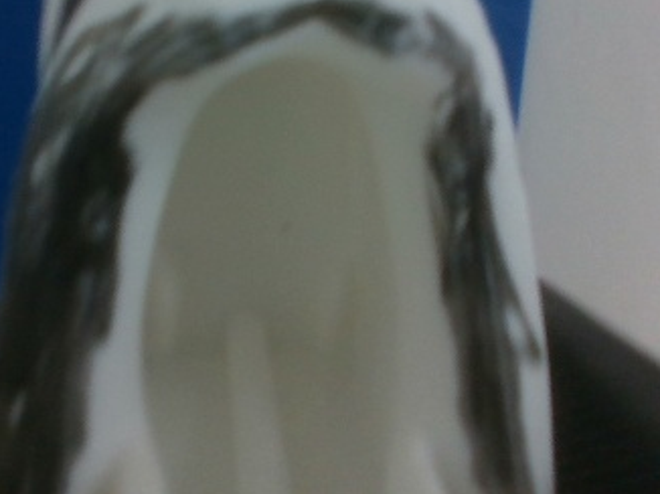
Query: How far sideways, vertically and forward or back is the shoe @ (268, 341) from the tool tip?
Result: The move is 0.0 centimeters to the left, 0.8 centimeters up and 0.6 centimeters back.
